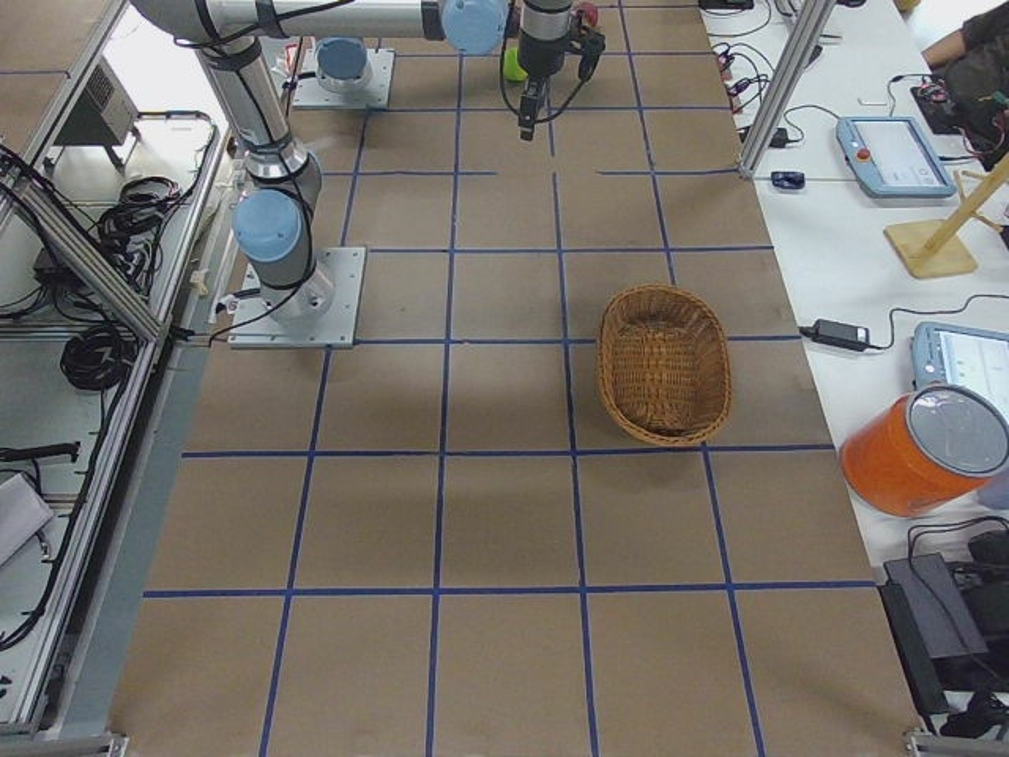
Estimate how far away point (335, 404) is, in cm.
111.6
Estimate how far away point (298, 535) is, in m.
0.99
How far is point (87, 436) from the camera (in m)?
1.79
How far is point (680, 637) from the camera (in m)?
0.91
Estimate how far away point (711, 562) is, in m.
0.97
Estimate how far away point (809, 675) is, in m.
0.88
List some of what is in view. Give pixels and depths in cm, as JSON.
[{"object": "aluminium frame post", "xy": [804, 38], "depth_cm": 110.8}, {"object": "wooden mug tree stand", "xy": [930, 249], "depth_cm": 136.6}, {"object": "woven wicker basket", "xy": [673, 338], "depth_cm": 116.2}, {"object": "orange object", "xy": [929, 448], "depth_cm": 92.0}]
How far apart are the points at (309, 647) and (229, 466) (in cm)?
35.6
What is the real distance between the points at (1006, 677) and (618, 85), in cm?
149.4
